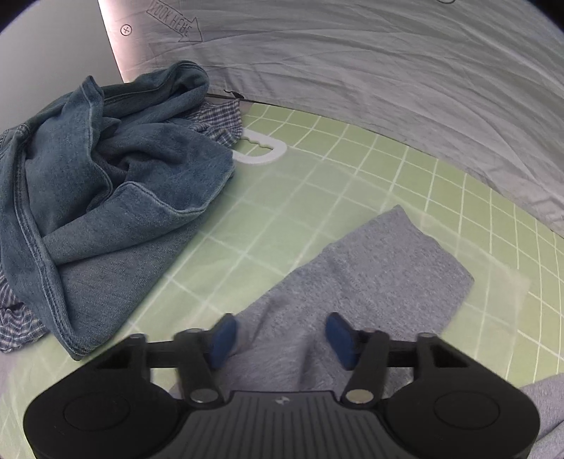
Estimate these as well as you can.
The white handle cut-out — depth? 27.0 centimeters
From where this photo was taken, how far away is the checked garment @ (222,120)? 29.7 centimeters
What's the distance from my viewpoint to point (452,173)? 24.1 centimeters
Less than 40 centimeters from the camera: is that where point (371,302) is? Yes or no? yes
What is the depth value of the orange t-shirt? I'd need a view that shows the orange t-shirt, and this one doesn't.
